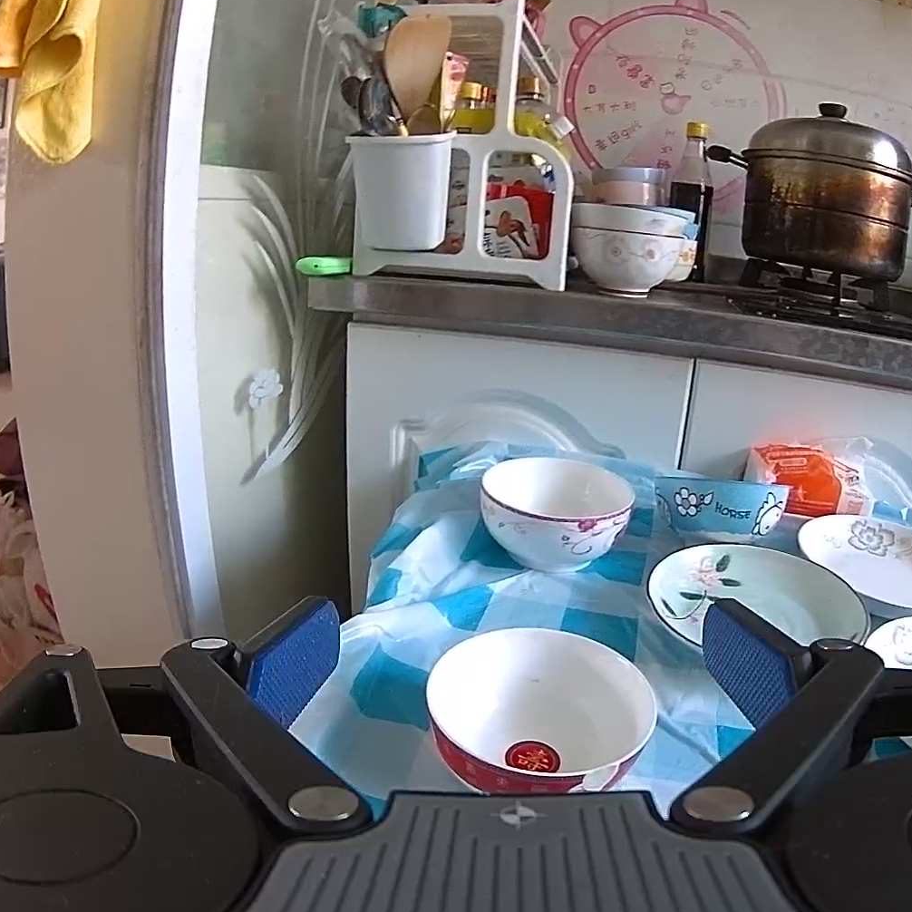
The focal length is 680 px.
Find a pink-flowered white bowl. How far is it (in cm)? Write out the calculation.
Location: (580, 522)
Edge pixels: (481, 514), (630, 514)
Size in the image = 630 - 481 = 149 px
Actual size: about 11.5 cm
Depth = focal length * actual size / size in the image = 680 * 11.5 / 149 = 52.5 cm
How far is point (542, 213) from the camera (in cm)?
69.1
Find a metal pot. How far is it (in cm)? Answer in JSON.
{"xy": [832, 191], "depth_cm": 76.2}
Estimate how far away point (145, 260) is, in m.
0.516
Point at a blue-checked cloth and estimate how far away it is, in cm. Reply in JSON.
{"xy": [444, 584], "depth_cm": 49.9}
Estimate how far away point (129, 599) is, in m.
0.649
